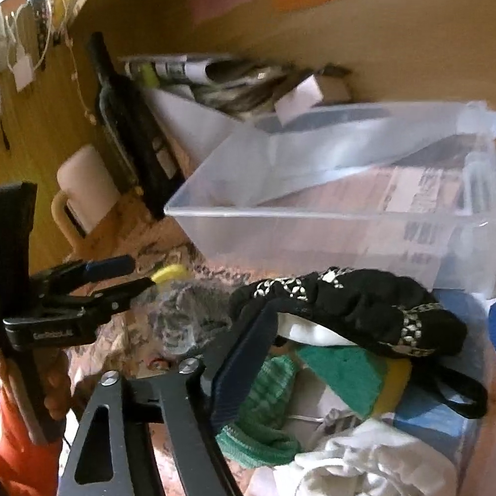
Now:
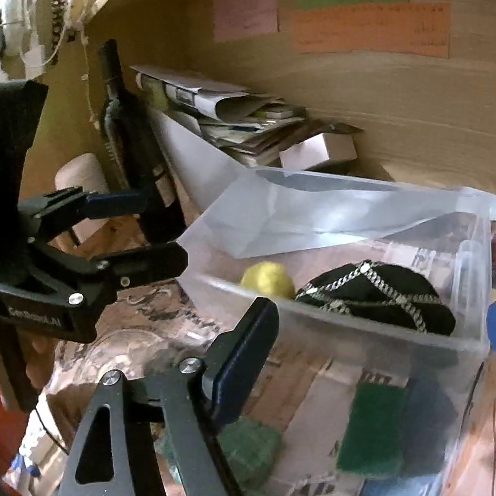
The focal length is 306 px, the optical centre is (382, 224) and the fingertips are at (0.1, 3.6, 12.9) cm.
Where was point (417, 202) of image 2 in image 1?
[416, 127]
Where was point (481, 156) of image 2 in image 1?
[473, 74]
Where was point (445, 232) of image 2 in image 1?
[449, 155]
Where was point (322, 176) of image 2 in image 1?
[319, 112]
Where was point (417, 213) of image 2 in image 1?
[418, 141]
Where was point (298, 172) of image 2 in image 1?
[294, 116]
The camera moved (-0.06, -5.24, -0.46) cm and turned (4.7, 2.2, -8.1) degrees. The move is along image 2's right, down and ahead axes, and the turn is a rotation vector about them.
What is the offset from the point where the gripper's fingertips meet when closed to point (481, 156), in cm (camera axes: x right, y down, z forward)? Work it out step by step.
Same point in image 1: (473, 74)
Lens distortion: too large to triangulate
Depth by eye ~ 34.0 cm
Right of the camera ~ 11.7 cm
Down from the camera ~ -8.1 cm
Offset = (right, down, depth) - fingertips = (11.7, -8.1, 34.0) - (0.1, 3.6, 12.9) = (11.6, -11.7, 21.1) cm
Between the fingers? no
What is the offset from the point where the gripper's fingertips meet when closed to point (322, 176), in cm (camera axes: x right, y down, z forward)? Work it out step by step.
Same point in image 1: (319, 112)
Lens distortion: too large to triangulate
Depth by eye ~ 30.8 cm
Right of the camera = (x - centre x) * depth / focal length = (322 - 382) * 30.8 / 306 = -6.0 cm
Down from the camera = (y - centre y) * depth / focal length = (176 - 224) * 30.8 / 306 = -4.8 cm
Offset = (right, down, depth) - fingertips = (-6.0, -4.8, 30.8) - (0.1, 3.6, 12.9) = (-6.1, -8.4, 17.9) cm
Between the fingers? no
